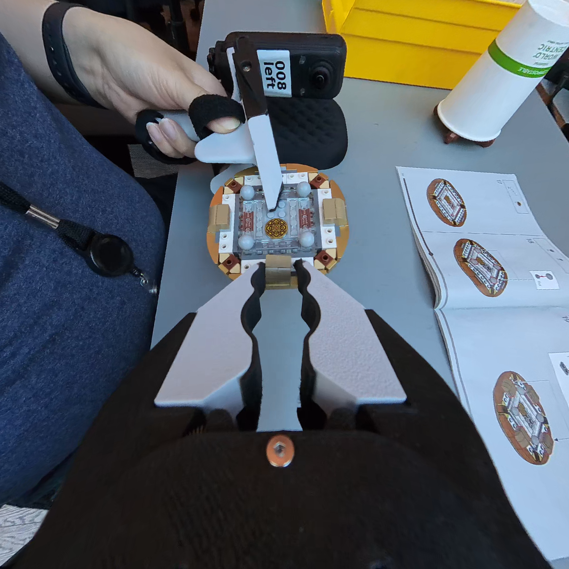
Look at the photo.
Operator: Roughly how far is the point at (436,555) from the point at (408,219) in the actual scene in m?
Robot: 0.302
Operator: Could you work out the distance between the point at (158,81) and the point at (351,396) in m?
Robot: 0.239
Operator: checking depth order, the point at (351,396) or the point at (264,220) nearer the camera?
Robot: point at (351,396)
Operator: As seen in the photo, which lies farther from the camera: the point at (158,81) or the point at (408,219)?
Robot: point at (408,219)
Operator: How far back from the lens is the point at (436,555) in m?
Robot: 0.038
Operator: Estimate the extra distance from the camera to the point at (562,77) compared with the point at (88,38). Measure in m.
Robot: 0.237
Operator: Can you measure the point at (264,220) to the point at (88,38) in m?
Robot: 0.191
